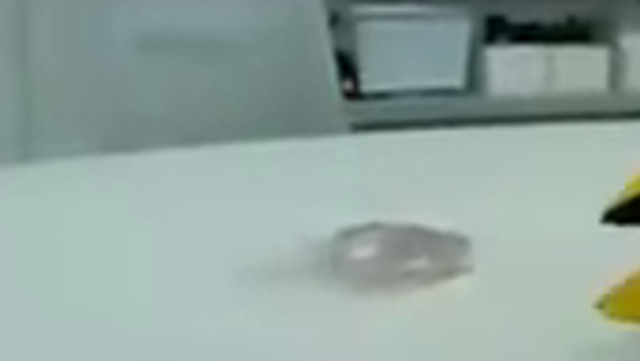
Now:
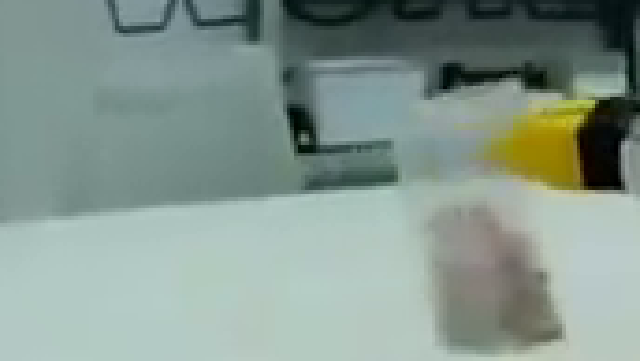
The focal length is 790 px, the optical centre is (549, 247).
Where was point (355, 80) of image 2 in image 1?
[400, 26]
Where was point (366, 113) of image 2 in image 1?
[411, 60]
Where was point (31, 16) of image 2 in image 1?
out of view
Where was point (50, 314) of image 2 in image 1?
[99, 245]
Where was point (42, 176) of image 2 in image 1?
[78, 119]
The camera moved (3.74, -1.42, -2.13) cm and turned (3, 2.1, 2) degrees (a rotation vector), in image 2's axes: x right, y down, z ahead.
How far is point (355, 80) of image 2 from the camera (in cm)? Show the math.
Same point in image 1: (400, 26)
Lens distortion: too large to triangulate
Depth ≈ 250.5 cm
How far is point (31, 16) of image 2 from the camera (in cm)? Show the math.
Same point in image 1: out of view, so can't triangulate
Depth ≈ 223.7 cm
